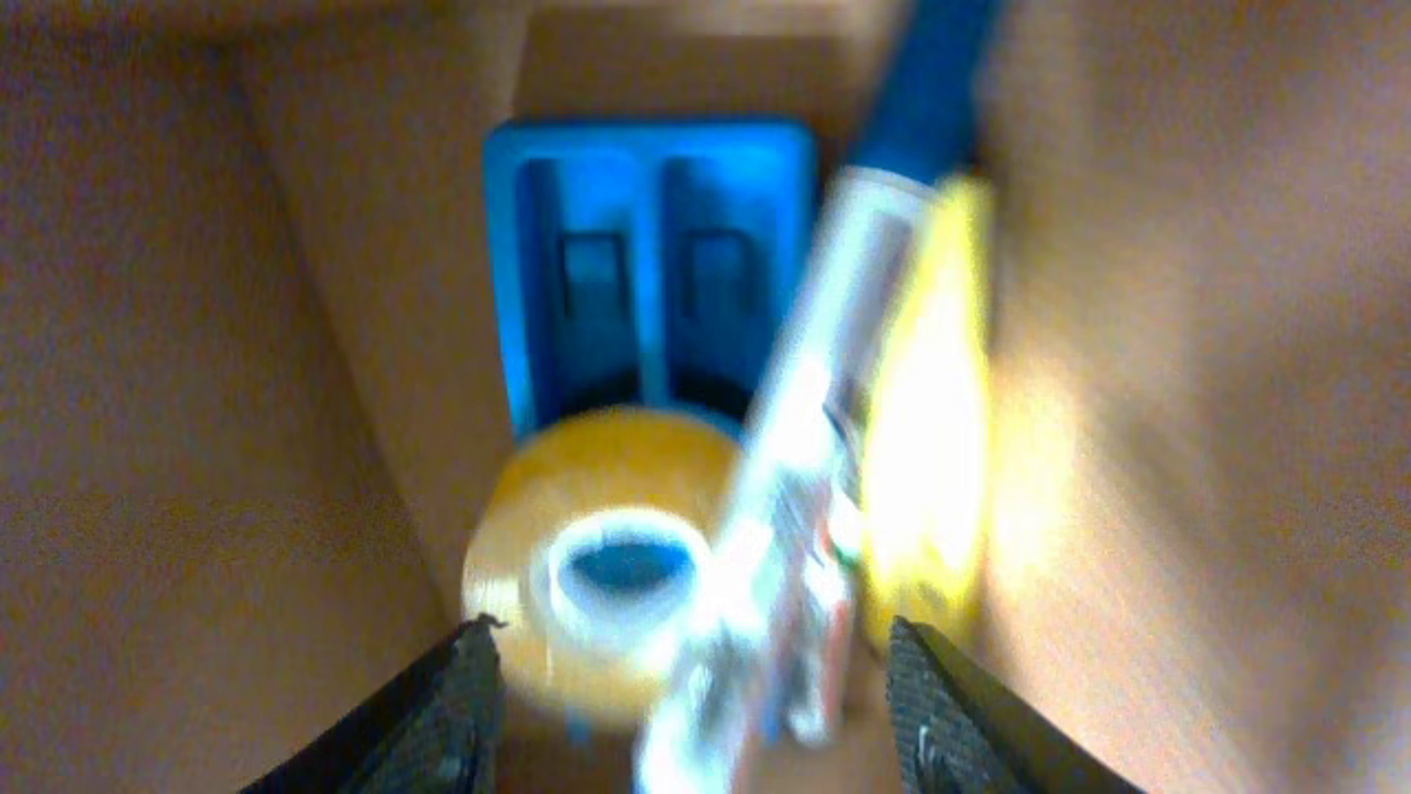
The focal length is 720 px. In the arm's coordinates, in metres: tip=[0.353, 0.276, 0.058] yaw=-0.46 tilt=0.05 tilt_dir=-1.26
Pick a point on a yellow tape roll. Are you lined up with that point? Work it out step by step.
Yellow tape roll: pixel (614, 481)
Going straight down, the gripper lands at: (694, 534)
Gap right in the picture ≈ -0.013 m
Gap up in the picture ≈ 0.008 m
Picture right, in the arm's axes = (cos(yaw), sin(yaw)) = (cos(-0.46), sin(-0.46)) = (0.896, -0.444)
Picture up, in the arm's axes = (-sin(yaw), cos(yaw)) = (0.444, 0.896)
Move = gap right × picture right + gap up × picture up = -0.013 × (0.896, -0.444) + 0.008 × (0.444, 0.896) = (-0.008, 0.013) m
New position = tip + move = (0.353, 0.276) + (-0.008, 0.013) = (0.345, 0.289) m
Length of the move = √((-0.008)² + 0.013²) = 0.015 m
Lined up (within 0.02 m)? 0.015 < 0.02, so yes
